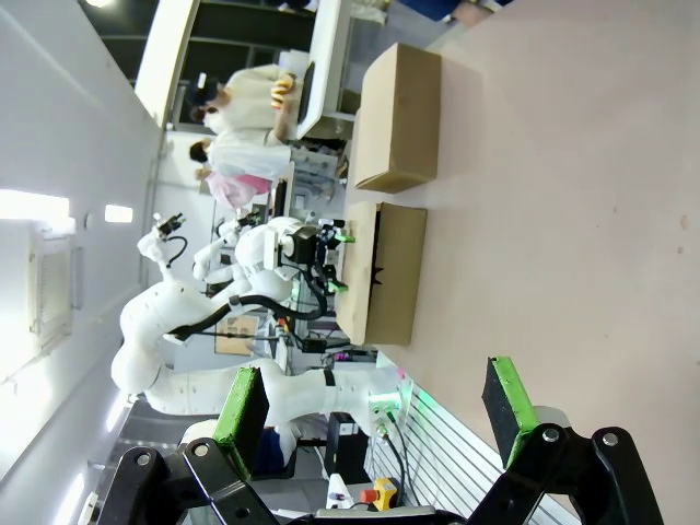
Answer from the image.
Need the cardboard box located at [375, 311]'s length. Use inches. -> Around 9.2 inches long.
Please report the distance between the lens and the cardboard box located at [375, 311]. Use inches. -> It's 26.0 inches away.
